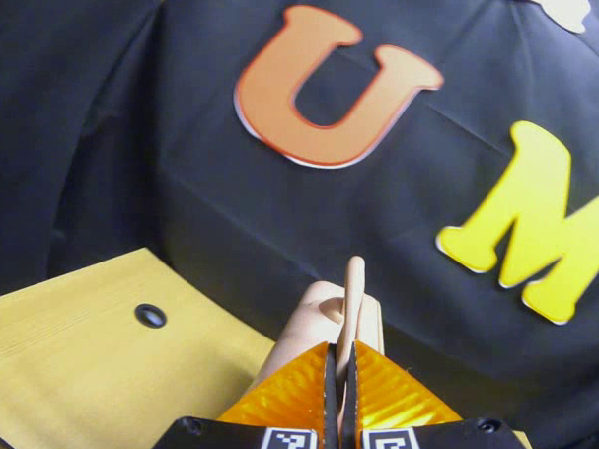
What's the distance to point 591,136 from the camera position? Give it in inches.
13.4

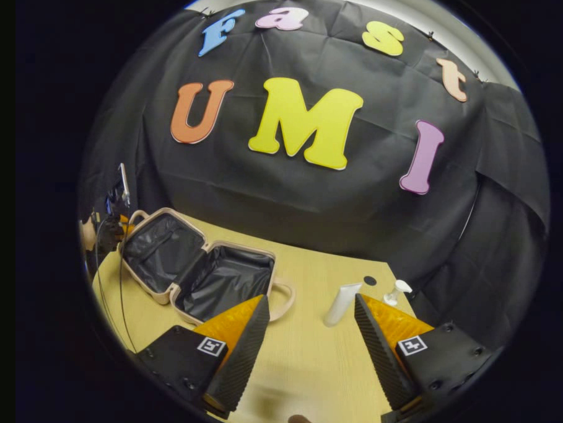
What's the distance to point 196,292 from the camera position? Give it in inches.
19.2

